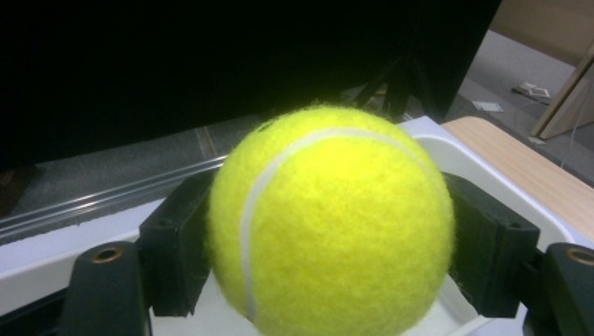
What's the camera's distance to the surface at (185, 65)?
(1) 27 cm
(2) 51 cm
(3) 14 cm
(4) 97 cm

4

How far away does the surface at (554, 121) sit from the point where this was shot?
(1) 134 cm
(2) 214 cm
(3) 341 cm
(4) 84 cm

1

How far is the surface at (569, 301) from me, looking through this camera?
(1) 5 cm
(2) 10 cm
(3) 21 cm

1

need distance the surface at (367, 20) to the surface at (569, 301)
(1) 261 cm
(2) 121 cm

2

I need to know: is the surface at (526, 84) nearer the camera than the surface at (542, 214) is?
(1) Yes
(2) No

2

